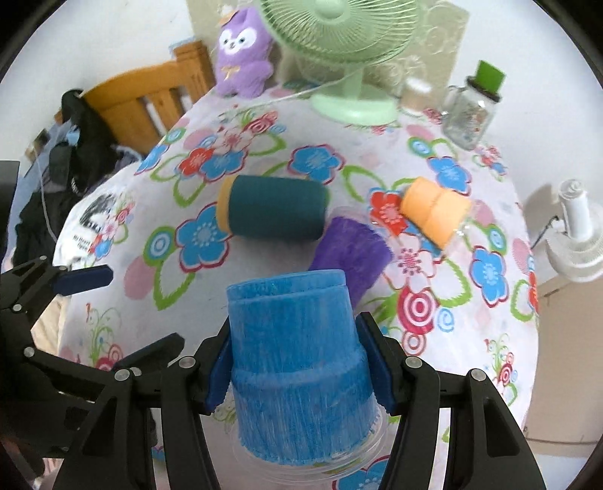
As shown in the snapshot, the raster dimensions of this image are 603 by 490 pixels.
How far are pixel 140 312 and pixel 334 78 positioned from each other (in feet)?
1.886

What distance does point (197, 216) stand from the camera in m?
0.279

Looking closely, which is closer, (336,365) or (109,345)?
(336,365)

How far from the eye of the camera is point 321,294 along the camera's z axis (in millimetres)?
82

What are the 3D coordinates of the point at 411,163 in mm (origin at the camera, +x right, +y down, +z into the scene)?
(174, -147, 309)

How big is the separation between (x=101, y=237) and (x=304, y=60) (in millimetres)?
543

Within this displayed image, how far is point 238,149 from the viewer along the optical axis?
0.328 meters

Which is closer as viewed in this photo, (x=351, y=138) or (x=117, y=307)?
(x=117, y=307)

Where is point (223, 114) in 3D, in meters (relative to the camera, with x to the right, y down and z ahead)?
(-0.151, -0.283, 0.379)

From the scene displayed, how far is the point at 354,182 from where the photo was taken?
29.2 centimetres

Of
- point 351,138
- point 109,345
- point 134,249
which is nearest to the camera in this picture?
point 109,345

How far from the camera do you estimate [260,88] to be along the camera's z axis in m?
0.391

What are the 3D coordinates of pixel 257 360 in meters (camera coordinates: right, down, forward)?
(-0.015, 0.037, 0.077)

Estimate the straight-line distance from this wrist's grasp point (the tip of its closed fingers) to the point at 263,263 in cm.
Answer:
13.1

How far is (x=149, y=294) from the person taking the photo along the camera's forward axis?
238 millimetres

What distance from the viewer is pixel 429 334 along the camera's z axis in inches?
8.26

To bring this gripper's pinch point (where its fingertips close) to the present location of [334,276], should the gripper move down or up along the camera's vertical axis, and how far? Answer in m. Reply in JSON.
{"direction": "up", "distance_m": 0.029}

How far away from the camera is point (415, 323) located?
0.216m

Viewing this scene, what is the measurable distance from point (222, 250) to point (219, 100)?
386 millimetres

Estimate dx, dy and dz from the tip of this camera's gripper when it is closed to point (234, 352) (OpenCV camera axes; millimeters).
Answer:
(-27, 2, -44)

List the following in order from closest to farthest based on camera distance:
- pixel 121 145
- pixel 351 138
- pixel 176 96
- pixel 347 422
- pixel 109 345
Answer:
pixel 347 422
pixel 109 345
pixel 351 138
pixel 176 96
pixel 121 145

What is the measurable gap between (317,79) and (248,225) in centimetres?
43.6

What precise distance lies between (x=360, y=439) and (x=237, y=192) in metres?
0.221

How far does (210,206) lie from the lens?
0.934 feet

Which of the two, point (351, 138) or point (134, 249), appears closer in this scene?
point (134, 249)

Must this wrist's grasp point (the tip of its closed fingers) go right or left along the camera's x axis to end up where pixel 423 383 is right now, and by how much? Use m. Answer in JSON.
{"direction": "right", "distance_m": 0.040}

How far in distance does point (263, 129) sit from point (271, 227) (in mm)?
227
